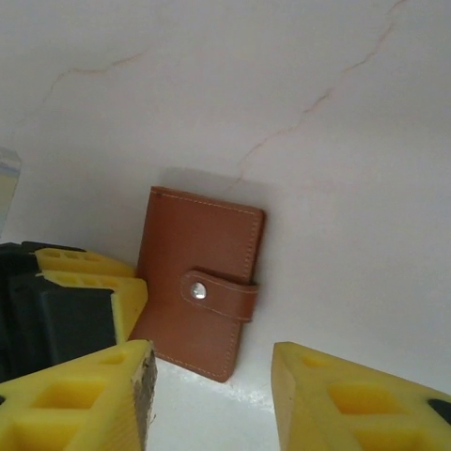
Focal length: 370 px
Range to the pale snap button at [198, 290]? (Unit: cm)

21

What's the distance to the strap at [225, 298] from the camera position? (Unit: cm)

21

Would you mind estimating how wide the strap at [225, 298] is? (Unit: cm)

2

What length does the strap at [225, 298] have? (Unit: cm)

4

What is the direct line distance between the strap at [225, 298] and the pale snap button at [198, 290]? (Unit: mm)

17

